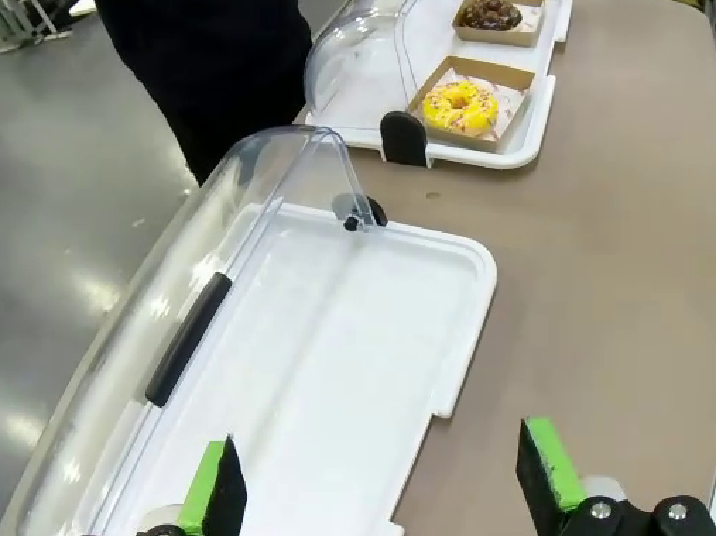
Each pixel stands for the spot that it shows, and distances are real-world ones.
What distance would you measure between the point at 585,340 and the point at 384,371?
193mm

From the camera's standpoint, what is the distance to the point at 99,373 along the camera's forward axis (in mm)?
335

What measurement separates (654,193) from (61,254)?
7.671ft

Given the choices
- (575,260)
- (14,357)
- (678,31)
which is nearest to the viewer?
(575,260)

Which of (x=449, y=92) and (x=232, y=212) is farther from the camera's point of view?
(x=449, y=92)

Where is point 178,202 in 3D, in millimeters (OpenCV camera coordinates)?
(-763, -283, 2078)

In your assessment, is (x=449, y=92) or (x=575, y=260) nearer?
(x=575, y=260)

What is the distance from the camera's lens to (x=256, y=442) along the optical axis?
456 mm

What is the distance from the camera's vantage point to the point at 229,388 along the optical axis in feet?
1.623

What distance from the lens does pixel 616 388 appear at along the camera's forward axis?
1.359 feet

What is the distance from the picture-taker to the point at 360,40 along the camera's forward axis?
0.522 meters

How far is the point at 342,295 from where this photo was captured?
524mm

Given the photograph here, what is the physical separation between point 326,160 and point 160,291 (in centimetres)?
19.2

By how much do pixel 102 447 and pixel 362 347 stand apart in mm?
263

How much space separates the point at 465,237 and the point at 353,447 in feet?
0.757

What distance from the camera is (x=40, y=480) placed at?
0.990ft

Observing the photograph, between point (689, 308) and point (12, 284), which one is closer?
point (689, 308)

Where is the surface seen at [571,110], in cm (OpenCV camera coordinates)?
(27.8, -20.8, 60.8)

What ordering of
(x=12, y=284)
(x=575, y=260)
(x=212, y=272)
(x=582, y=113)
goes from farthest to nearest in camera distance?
(x=12, y=284)
(x=582, y=113)
(x=575, y=260)
(x=212, y=272)

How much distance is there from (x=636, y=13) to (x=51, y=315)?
7.371 feet

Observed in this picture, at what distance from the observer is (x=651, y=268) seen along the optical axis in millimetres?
467

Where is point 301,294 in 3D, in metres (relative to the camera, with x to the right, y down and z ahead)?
(-0.060, 0.027, 0.537)

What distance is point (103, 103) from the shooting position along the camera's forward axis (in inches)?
108.97
